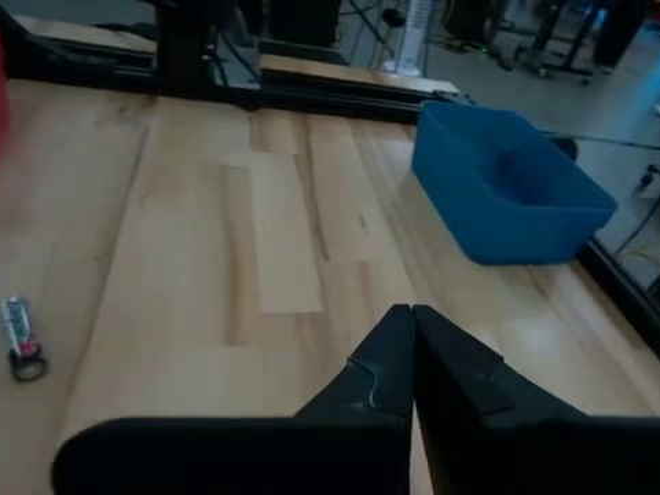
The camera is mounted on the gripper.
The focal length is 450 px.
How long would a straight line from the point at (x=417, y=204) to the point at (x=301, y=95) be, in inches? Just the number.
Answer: 8.0
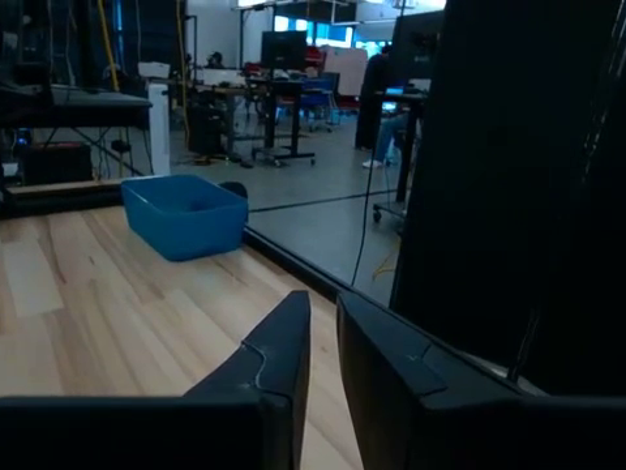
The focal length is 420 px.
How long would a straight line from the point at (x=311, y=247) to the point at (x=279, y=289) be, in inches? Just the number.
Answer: 88.4
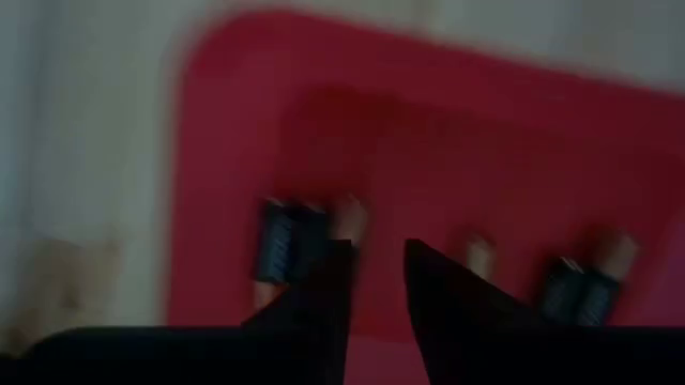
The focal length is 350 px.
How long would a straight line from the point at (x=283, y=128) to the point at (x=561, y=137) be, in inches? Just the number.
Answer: 4.5
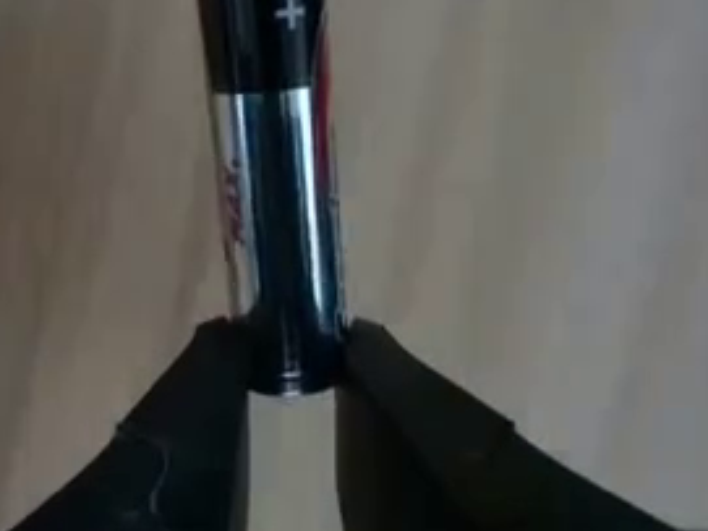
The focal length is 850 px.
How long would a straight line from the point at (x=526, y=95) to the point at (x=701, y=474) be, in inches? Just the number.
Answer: 3.5
